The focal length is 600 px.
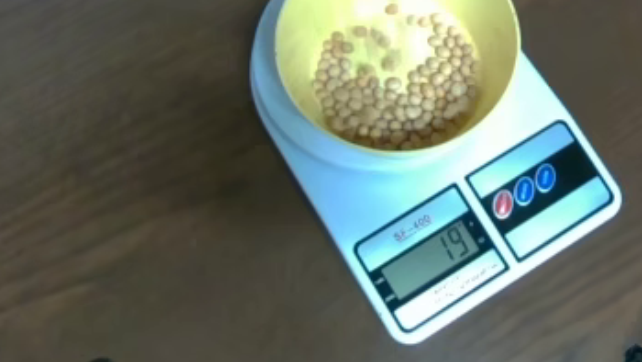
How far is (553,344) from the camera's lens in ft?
1.03

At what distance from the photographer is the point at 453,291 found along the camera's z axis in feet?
1.03

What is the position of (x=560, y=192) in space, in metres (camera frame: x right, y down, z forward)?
(0.134, 0.006, 0.321)

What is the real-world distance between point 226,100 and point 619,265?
25.3cm

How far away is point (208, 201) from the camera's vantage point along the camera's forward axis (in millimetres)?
360

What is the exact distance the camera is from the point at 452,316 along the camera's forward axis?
1.022 ft

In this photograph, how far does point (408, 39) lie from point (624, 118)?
144 millimetres

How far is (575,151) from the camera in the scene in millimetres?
325

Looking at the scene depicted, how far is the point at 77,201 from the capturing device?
0.37m

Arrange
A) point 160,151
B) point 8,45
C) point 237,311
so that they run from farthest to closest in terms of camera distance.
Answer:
point 8,45
point 160,151
point 237,311

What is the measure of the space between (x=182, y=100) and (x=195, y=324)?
13.8cm

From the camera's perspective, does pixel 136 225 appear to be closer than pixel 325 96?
No

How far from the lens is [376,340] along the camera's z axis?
0.33 meters

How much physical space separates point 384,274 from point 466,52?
127mm

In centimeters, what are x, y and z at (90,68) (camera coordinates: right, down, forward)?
(-14.6, -7.1, 39.5)

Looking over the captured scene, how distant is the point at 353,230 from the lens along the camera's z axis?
32.4 cm

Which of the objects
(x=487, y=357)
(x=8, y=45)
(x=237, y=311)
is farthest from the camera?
(x=8, y=45)

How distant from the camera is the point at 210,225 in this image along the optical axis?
356 millimetres

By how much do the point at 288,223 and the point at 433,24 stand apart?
5.47 inches

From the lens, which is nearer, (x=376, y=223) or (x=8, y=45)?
(x=376, y=223)

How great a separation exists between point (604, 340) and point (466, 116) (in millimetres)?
145

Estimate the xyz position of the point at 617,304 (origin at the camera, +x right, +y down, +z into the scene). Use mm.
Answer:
(165, 69, 317)

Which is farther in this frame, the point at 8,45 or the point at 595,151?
the point at 8,45
